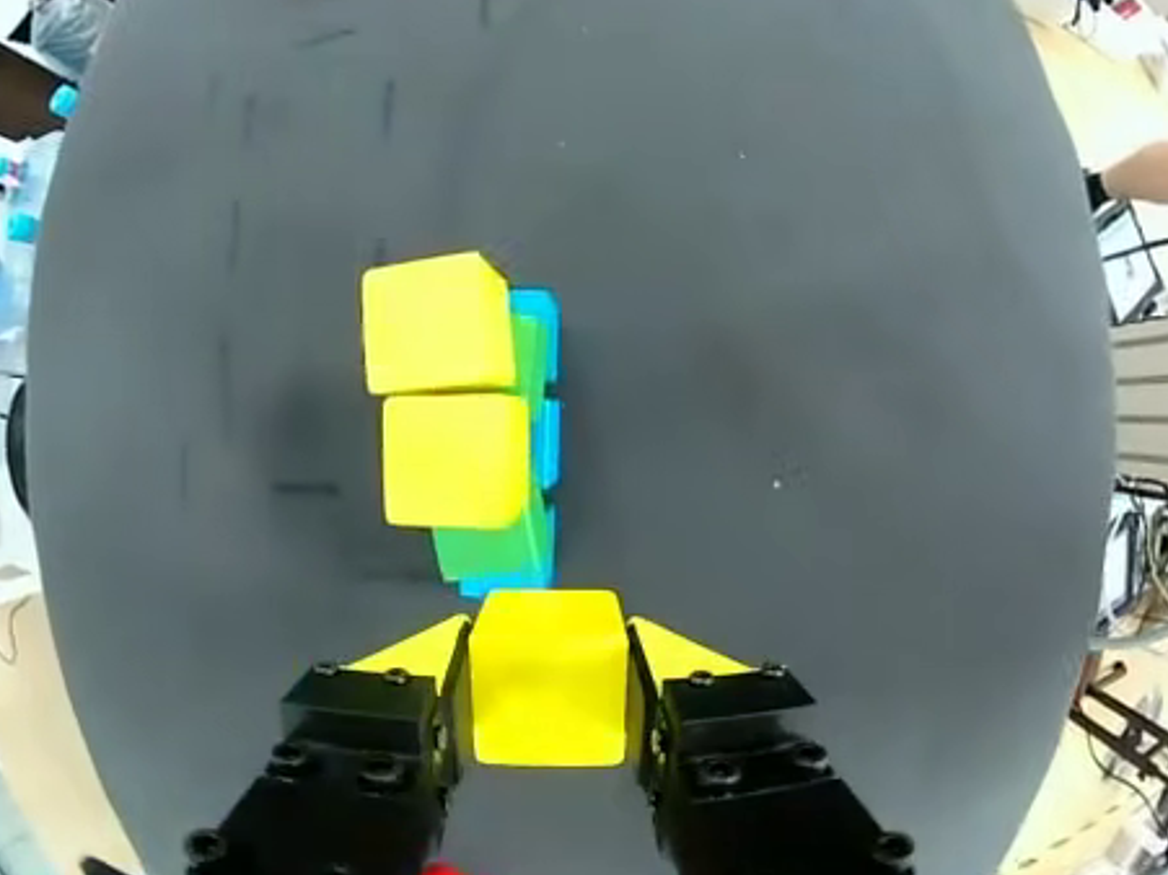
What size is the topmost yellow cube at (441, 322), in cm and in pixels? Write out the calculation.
Real size ≈ 3.6 cm
Opposite edges: (362, 327), (509, 318)
Size in pixels = √((509 - 362)² + (327 - 318)²) = 147 px
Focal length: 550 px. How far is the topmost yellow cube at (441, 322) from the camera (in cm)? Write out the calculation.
Distance = focal length × real size / size in pixels = 550 × 3.6 / 147 = 13.5 cm
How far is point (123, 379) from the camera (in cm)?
23.6
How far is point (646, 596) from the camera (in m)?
0.205
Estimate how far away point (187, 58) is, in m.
0.238
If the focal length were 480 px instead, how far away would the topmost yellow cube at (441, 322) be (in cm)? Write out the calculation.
Distance = focal length × real size / size in pixels = 480 × 3.6 / 147 = 11.8 cm
